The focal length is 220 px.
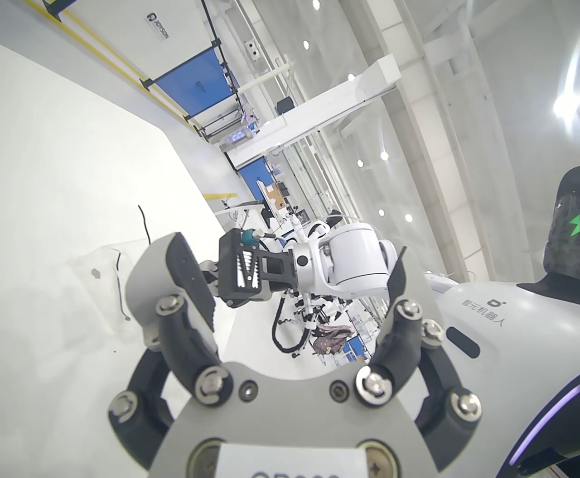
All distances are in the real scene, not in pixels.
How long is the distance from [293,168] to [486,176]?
435.4 centimetres

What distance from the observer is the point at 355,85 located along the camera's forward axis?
4069mm

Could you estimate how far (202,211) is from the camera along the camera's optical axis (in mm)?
712

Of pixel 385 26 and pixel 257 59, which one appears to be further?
pixel 257 59

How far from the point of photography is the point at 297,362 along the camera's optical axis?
2839 millimetres

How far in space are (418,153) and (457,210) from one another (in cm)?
133.7

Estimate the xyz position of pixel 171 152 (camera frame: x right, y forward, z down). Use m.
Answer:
(-0.409, 0.696, -0.284)

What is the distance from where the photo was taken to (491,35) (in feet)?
7.215

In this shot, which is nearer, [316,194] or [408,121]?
[408,121]

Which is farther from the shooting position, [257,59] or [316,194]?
[316,194]

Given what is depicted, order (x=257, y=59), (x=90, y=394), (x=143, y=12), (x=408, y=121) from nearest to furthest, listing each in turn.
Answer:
(x=90, y=394) → (x=143, y=12) → (x=408, y=121) → (x=257, y=59)

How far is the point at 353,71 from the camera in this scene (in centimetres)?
425.3

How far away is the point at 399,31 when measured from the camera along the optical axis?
3237mm

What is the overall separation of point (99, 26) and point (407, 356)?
3.191 metres

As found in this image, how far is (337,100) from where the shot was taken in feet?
14.003

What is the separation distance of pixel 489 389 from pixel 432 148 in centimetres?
448.8

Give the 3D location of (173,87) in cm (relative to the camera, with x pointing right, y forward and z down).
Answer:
(-180.4, 306.2, -224.1)

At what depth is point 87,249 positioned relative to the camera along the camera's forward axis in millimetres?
258

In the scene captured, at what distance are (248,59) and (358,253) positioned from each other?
5.912 metres

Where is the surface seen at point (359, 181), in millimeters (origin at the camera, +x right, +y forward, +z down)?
(1774, 5973, -1582)

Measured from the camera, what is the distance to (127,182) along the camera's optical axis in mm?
402

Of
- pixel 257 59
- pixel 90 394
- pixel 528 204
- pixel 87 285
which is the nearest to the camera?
pixel 90 394

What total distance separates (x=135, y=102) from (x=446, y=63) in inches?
166.56
